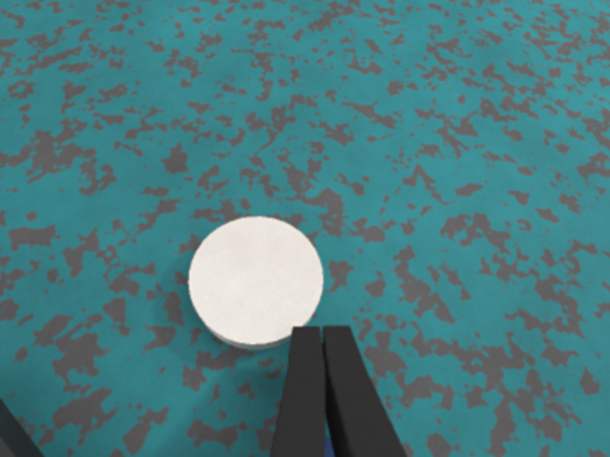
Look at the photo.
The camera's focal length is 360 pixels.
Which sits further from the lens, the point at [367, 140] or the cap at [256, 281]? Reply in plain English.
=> Between the point at [367, 140] and the cap at [256, 281], the one that lies farther from the camera is the point at [367, 140].
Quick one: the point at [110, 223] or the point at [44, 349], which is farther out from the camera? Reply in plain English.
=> From the camera's viewpoint, the farther of the point at [44, 349] and the point at [110, 223] is the point at [110, 223].
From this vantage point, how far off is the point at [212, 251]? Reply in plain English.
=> The camera's distance to the point at [212, 251] comes out to 14.6 centimeters.
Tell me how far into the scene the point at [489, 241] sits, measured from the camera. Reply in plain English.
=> The depth of the point at [489, 241] is 17.9 centimeters.
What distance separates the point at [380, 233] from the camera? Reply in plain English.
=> From the lens, the point at [380, 233] is about 17.5 centimeters away.
